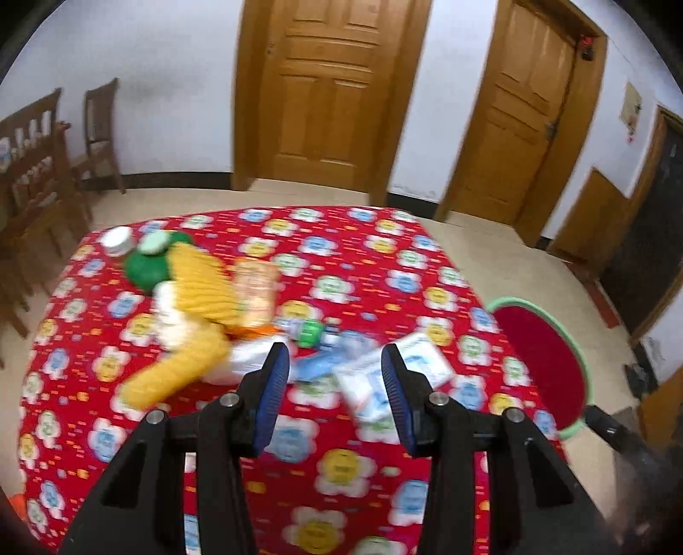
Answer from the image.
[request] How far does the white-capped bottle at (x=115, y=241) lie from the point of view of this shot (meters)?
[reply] About 0.224 metres from the camera.
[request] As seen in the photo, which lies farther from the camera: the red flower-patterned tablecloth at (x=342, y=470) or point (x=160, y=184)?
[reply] I'd go with point (x=160, y=184).
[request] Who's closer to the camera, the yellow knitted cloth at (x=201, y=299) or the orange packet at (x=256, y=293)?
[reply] The yellow knitted cloth is closest.
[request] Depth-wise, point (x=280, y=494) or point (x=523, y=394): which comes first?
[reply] Point (x=280, y=494), I think.
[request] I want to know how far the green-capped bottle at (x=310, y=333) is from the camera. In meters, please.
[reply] Depth: 0.217 metres.
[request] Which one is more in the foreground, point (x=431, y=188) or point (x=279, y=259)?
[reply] I'd say point (x=279, y=259).
